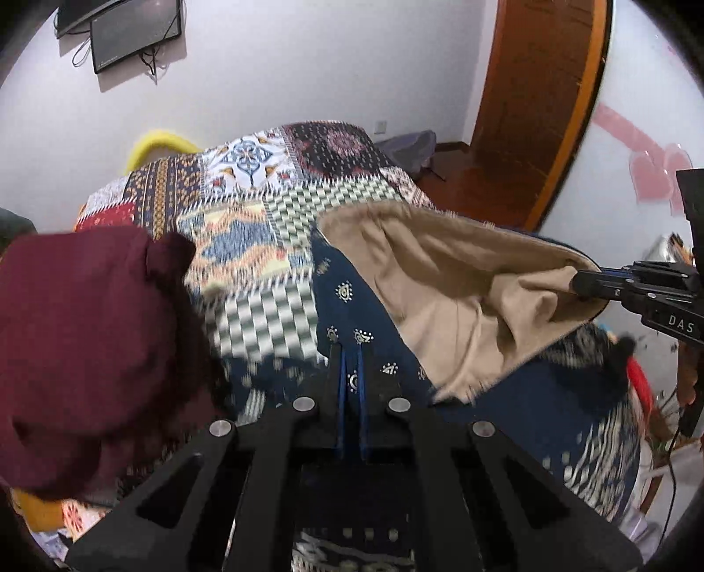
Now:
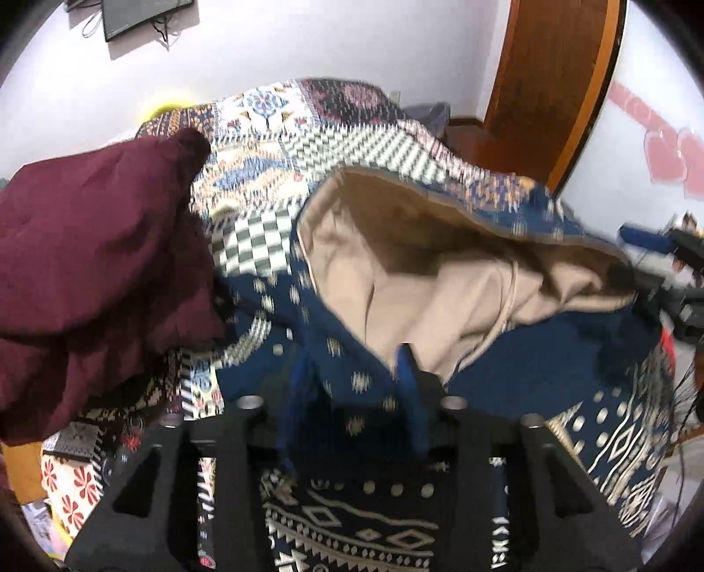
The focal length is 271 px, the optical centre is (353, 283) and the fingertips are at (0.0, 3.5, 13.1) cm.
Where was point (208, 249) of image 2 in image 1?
[203, 332]
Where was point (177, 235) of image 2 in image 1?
[177, 343]
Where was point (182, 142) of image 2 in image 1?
[170, 248]
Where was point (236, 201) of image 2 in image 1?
[224, 280]
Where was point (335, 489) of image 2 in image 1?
[321, 532]
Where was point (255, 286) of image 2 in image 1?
[247, 373]
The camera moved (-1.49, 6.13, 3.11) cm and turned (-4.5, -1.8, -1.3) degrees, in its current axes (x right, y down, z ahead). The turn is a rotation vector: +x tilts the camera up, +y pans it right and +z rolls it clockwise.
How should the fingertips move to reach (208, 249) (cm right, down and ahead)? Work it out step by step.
In image 1: (203, 332)
Lens distortion: too large to triangulate
Depth by eye ~ 23.2 cm
Right of the camera ~ -14.0 cm
Down from the camera ~ -3.3 cm
From the fingertips = (right, down, depth) - fingertips = (-14.0, -3.3, 23.2) - (0.0, 3.5, 13.1) = (-14.0, -6.8, 10.1) cm
Would closing now pinch that exact spot? no
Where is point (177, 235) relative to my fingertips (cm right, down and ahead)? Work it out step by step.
In image 1: (177, 343)
Lens distortion: too large to triangulate
Depth by eye ~ 15.3 cm
Right of the camera ~ -11.9 cm
Down from the camera ~ -3.2 cm
From the fingertips = (right, down, depth) - fingertips = (-11.9, -3.2, 15.3) - (0.0, 3.5, 13.1) = (-11.9, -6.7, 2.2) cm
Would closing now pinch that exact spot? no
